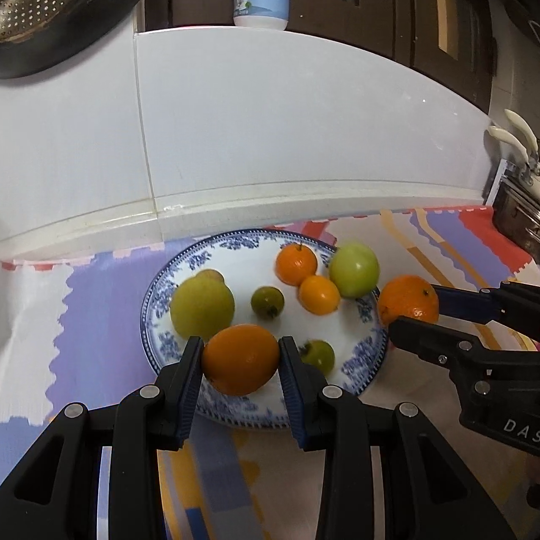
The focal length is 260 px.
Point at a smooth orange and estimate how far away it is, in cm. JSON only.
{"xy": [239, 359], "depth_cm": 10.3}
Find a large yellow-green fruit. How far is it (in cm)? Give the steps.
Pixel: (202, 306)
Edge pixels: (170, 303), (234, 312)
Span in pixels = √((234 - 170)² + (312 - 303)²) = 65 px
Real span ≈ 4.7 cm
Distance = focal length × real span / span in pixels = 260 × 4.7 / 65 = 18.8 cm
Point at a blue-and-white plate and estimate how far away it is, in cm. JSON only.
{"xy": [244, 256], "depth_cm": 28.0}
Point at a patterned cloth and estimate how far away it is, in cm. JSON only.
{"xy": [51, 334], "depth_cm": 20.3}
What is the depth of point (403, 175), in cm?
33.0
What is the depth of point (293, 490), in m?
0.119
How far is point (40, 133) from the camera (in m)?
0.175
